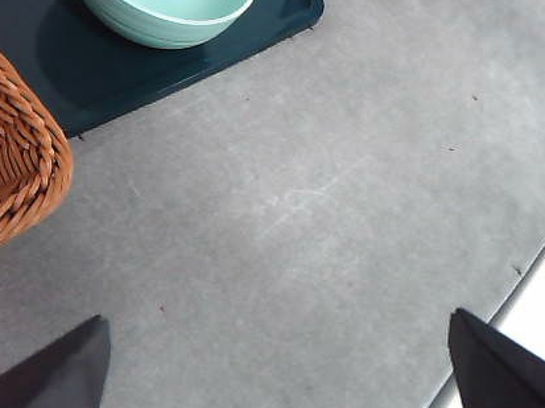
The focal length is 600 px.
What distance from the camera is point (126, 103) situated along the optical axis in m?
0.37

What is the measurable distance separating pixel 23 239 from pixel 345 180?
215mm

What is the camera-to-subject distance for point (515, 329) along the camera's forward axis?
43.1 cm

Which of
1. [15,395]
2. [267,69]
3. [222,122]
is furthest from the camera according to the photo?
[267,69]

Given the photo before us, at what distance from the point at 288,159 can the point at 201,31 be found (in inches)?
4.11

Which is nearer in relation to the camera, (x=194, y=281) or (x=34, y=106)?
(x=34, y=106)

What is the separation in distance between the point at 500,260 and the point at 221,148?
9.16 inches

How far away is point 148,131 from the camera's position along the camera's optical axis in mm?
372

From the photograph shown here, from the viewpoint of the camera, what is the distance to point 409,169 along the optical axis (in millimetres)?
457

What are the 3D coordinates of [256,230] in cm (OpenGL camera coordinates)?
(-1.0, -1.6, -37.5)

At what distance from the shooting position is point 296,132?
0.42 m

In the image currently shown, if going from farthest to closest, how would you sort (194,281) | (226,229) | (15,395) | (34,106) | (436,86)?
(436,86), (226,229), (194,281), (34,106), (15,395)

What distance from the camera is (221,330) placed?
33.8cm

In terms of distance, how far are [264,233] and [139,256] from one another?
0.266 ft

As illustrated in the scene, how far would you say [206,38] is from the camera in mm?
379

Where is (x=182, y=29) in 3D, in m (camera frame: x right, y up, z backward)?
(-0.053, 0.103, -0.351)

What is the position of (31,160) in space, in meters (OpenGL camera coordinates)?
(-0.109, 0.020, -0.273)

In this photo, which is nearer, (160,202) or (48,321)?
(48,321)

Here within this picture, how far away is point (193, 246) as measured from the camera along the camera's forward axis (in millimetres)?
352

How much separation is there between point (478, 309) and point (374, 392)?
0.370 feet

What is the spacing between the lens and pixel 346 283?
0.39 meters

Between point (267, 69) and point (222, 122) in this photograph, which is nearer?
point (222, 122)

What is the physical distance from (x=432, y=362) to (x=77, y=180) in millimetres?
248
